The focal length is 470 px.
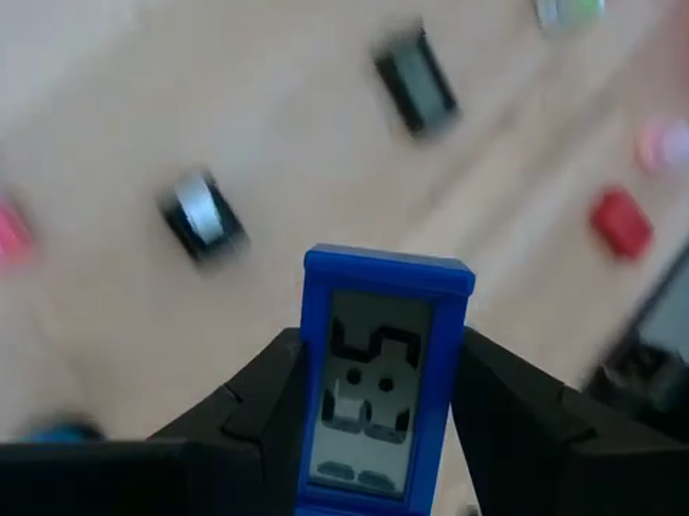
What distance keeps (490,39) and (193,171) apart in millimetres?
224

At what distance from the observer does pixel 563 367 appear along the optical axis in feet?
1.299

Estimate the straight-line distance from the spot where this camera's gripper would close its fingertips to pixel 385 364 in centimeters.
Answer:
1.5

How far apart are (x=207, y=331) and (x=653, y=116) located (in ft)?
1.341

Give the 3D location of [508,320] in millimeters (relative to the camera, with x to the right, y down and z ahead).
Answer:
(127, 48, 363)

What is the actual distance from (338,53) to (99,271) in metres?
0.184

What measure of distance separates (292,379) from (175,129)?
0.206 m

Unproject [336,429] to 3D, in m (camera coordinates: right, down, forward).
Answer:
(-0.002, 0.036, 0.096)

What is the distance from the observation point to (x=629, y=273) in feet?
1.371

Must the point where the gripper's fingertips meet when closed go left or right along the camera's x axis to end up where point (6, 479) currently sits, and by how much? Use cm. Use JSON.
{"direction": "left", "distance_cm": 3.4}

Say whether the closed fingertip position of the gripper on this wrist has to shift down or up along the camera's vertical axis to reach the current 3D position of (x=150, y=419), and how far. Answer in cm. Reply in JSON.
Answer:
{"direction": "down", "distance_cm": 7.1}

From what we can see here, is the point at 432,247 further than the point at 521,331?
No

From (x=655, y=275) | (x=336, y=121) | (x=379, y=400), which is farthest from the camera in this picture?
(x=655, y=275)

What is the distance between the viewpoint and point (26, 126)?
8.58 inches

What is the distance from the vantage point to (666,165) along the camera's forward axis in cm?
40.8

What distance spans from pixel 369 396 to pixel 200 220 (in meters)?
0.157

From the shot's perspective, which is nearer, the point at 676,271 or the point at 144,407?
the point at 144,407

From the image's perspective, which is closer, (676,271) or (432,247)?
(432,247)

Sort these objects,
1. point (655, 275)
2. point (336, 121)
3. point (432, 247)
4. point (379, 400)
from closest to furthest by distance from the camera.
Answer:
point (379, 400), point (336, 121), point (432, 247), point (655, 275)

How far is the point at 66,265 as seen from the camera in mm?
231

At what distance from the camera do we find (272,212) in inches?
10.77

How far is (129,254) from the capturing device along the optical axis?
0.799 ft

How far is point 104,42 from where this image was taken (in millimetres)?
228

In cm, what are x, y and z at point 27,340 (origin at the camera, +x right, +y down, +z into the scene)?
(-15.9, 4.2, 22.8)

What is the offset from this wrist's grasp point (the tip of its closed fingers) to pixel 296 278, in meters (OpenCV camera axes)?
(-0.037, -0.008, 0.175)

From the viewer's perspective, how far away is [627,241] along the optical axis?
38.9 cm

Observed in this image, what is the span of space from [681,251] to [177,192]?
45.5cm
